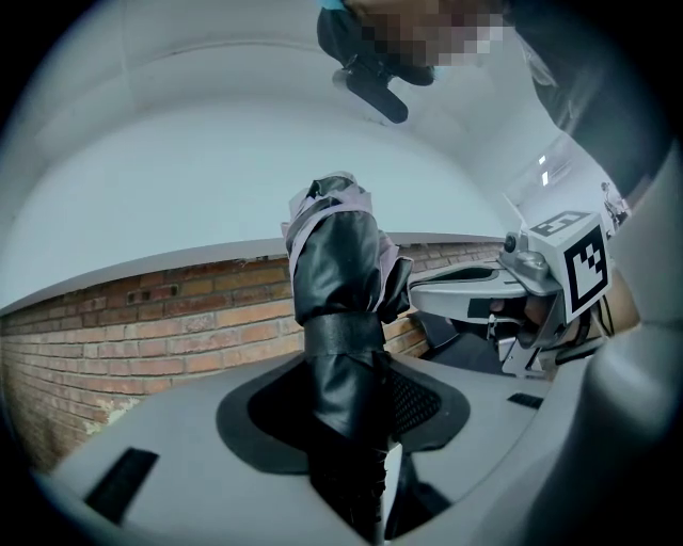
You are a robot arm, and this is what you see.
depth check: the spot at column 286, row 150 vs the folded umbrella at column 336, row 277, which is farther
The spot at column 286, row 150
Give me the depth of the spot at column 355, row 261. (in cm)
10 centimetres
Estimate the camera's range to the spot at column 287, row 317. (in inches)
20 inches
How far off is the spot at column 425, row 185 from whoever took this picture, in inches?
36 inches
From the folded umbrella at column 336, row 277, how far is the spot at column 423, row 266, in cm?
83 centimetres
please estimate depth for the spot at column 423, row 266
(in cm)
80 centimetres
